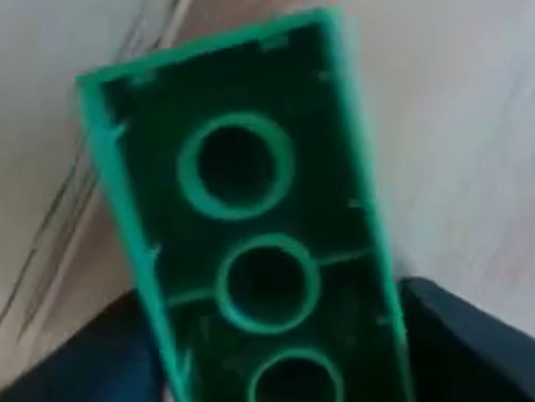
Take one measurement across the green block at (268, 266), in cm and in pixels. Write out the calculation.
Physical size ≈ 3.0 cm
Endpoints: (142, 297), (382, 239)
Apparent size = √((382 - 142)² + (297 - 239)²) = 247 px
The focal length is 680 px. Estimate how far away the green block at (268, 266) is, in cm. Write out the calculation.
Distance = focal length · physical size / apparent size = 680 · 3.0 / 247 = 8.3 cm
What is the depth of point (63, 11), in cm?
10.0
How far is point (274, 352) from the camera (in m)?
0.091
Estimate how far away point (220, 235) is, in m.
0.088
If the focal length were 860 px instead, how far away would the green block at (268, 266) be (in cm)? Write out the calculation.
Distance = focal length · physical size / apparent size = 860 · 3.0 / 247 = 10.4 cm
